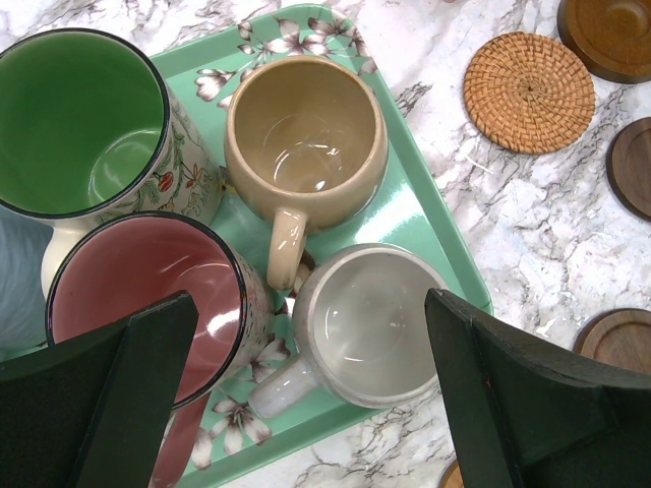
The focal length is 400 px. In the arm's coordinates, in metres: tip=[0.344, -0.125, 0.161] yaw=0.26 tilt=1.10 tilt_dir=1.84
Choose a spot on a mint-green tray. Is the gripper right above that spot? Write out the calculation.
Mint-green tray: pixel (408, 216)
Where the gripper would land: (314, 310)
Gap right in the picture ≈ 0.067 m
Gap up in the picture ≈ 0.077 m
Picture right, in the arm's axes = (cos(yaw), sin(yaw)) = (cos(0.26), sin(0.26)) = (0.966, 0.257)
Picture up, in the arm's axes = (-sin(yaw), cos(yaw)) = (-0.257, 0.966)
Move = gap right × picture right + gap up × picture up = 0.067 × (0.966, 0.257) + 0.077 × (-0.257, 0.966) = (0.045, 0.092) m
Goal = tip + move = (0.344, -0.125) + (0.045, 0.092) = (0.389, -0.033) m
Distance to move = √(0.045² + 0.092²) = 0.102 m
Lined up (within 0.02 m)? 0.102 ≥ 0.02, so no
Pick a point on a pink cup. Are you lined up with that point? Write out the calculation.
Pink cup: pixel (145, 256)
Where the gripper would land: (314, 310)
Gap right in the picture ≈ -0.088 m
Gap up in the picture ≈ 0.028 m
Picture right, in the arm's axes = (cos(yaw), sin(yaw)) = (cos(0.26), sin(0.26)) = (0.966, 0.257)
Picture up, in the arm's axes = (-sin(yaw), cos(yaw)) = (-0.257, 0.966)
Move = gap right × picture right + gap up × picture up = -0.088 × (0.966, 0.257) + 0.028 × (-0.257, 0.966) = (-0.092, 0.004) m
Goal = tip + move = (0.344, -0.125) + (-0.092, 0.004) = (0.252, -0.121) m
Distance to move = √((-0.092)² + 0.004²) = 0.092 m
Lined up (within 0.02 m)? 0.092 ≥ 0.02, so no
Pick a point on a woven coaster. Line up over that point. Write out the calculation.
Woven coaster: pixel (527, 86)
Where the gripper would land: (314, 310)
Gap right in the picture ≈ 0.168 m
Gap up in the picture ≈ 0.184 m
Picture right, in the arm's axes = (cos(yaw), sin(yaw)) = (cos(0.26), sin(0.26)) = (0.966, 0.257)
Picture up, in the arm's axes = (-sin(yaw), cos(yaw)) = (-0.257, 0.966)
Move = gap right × picture right + gap up × picture up = 0.168 × (0.966, 0.257) + 0.184 × (-0.257, 0.966) = (0.115, 0.221) m
Goal = tip + move = (0.344, -0.125) + (0.115, 0.221) = (0.459, 0.096) m
Distance to move = √(0.115² + 0.221²) = 0.249 m
Already lined up (within 0.02 m)? 0.249 ≥ 0.02, so no
